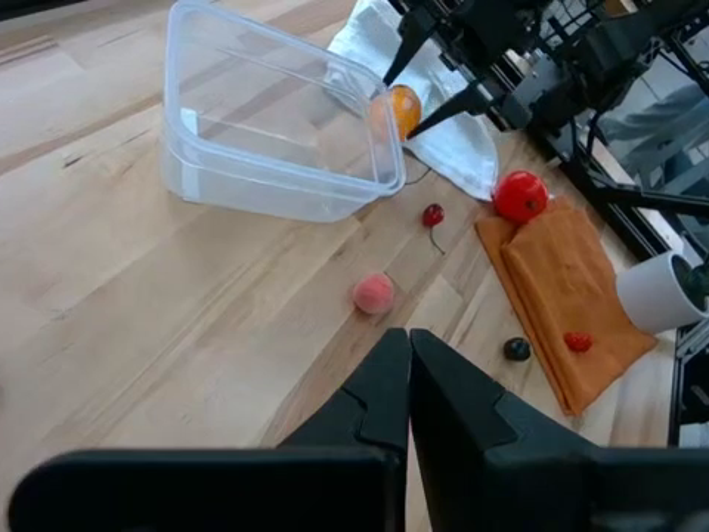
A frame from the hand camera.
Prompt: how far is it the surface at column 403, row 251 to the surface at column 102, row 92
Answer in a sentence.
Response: The surface at column 403, row 251 and the surface at column 102, row 92 are 0.274 m apart.

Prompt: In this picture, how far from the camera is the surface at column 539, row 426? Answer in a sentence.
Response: The camera sees the surface at column 539, row 426 at a depth of 0.062 m.

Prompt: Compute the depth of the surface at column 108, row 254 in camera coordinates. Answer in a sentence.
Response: The estimated depth of the surface at column 108, row 254 from the camera is 0.310 m.

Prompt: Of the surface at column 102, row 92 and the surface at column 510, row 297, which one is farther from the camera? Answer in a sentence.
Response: Measured from the camera, the farther of the surface at column 510, row 297 and the surface at column 102, row 92 is the surface at column 510, row 297.

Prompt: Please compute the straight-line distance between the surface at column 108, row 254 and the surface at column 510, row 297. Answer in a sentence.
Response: The estimated distance from the surface at column 510, row 297 to the surface at column 108, row 254 is 0.383 m.

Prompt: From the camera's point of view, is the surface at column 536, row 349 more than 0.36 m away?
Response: Yes.

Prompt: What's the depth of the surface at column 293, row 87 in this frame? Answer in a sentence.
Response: Looking through the camera, the surface at column 293, row 87 is about 0.399 m away.

